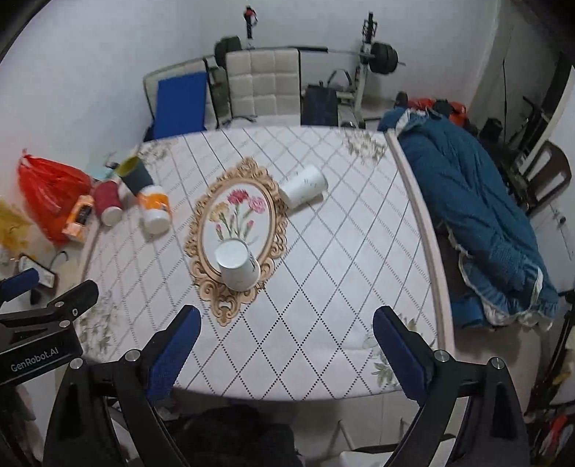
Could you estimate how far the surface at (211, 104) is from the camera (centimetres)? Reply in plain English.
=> From where the picture was taken, the surface at (211, 104) is about 108 centimeters away.
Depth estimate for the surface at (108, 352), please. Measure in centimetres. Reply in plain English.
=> Looking through the camera, the surface at (108, 352) is about 30 centimeters away.
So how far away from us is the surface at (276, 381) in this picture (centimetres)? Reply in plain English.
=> The depth of the surface at (276, 381) is 30 centimeters.
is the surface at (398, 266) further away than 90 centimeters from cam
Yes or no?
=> No.
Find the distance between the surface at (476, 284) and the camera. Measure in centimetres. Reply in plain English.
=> Seen from the camera, the surface at (476, 284) lies at a depth of 77 centimeters.
